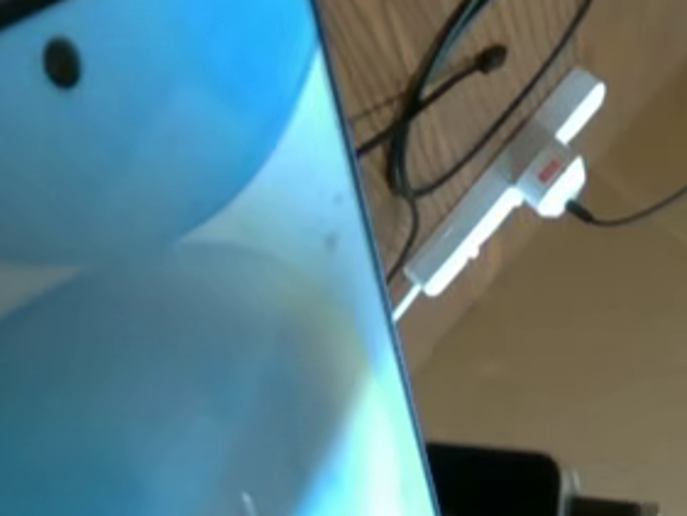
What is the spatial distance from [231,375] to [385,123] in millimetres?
327

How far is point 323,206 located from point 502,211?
52.8 cm

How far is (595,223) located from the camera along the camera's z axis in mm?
966

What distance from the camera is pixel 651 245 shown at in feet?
3.12

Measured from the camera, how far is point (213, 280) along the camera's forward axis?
2.68 inches

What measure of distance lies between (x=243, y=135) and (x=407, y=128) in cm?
33.8

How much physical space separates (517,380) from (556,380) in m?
0.05

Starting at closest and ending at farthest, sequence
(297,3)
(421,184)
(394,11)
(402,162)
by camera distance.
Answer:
(297,3), (394,11), (402,162), (421,184)

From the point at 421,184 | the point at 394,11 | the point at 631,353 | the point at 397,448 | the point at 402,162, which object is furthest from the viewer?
the point at 631,353

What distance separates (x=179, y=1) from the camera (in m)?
0.06

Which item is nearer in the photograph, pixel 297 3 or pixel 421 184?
pixel 297 3

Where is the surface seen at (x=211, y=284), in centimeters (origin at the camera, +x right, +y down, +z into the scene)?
(-1.1, 0.2, 6.8)

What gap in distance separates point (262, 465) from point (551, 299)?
3.063 feet

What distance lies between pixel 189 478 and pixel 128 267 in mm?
19

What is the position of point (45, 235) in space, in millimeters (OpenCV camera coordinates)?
(-19, -1, 52)

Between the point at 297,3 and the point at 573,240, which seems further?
the point at 573,240

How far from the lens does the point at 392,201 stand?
0.47 meters

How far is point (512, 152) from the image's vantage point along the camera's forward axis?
583 mm

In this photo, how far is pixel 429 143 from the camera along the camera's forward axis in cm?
45.2

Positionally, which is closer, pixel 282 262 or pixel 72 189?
pixel 72 189

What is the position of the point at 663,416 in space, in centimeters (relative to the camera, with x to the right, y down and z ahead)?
(38.7, 19.2, 91.7)

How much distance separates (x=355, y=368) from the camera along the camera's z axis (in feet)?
0.30

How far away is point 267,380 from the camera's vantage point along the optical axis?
77 millimetres
